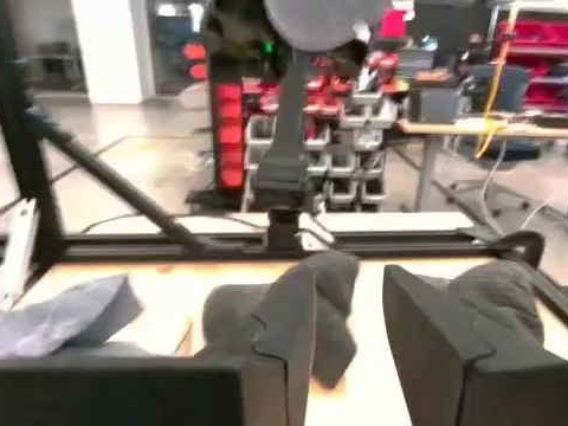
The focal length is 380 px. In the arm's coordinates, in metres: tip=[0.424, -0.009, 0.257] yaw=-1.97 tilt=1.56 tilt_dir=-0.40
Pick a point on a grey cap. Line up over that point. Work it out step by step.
Grey cap: pixel (305, 28)
Where the gripper would land: below the image
Error right in the image ~ -0.016 m
Error up in the image ~ 0.218 m
Image right, in the arm's axes = (cos(yaw), sin(yaw)) = (cos(-1.97), sin(-1.97)) = (-0.389, -0.921)
Image up, in the arm's axes = (-sin(yaw), cos(yaw)) = (0.921, -0.389)
Move = error right * image right + error up * image up = -0.016 * (-0.389, -0.921) + 0.218 * (0.921, -0.389) = (0.207, -0.070) m
New position = tip + move = (0.424, -0.009) + (0.207, -0.070) = (0.631, -0.079) m
Distance to move = sqrt(0.207**2 + (-0.070)**2) = 0.219 m
Lined up before moving (within 0.02 m)? 0.219 >= 0.02, so no
